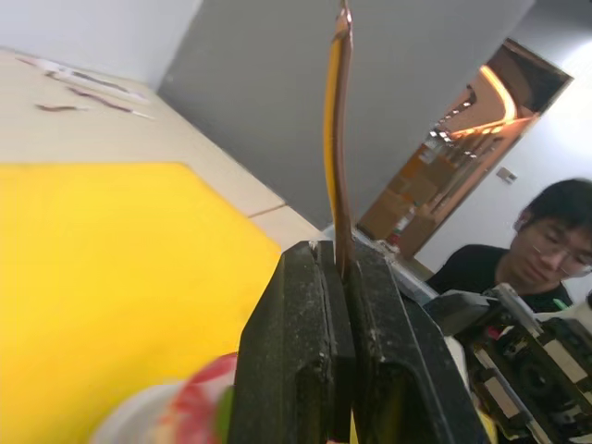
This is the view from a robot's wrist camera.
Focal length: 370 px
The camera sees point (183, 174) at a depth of 48.3 cm.
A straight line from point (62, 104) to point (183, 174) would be 18.6 cm long.
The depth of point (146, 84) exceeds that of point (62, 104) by 31.1 cm.
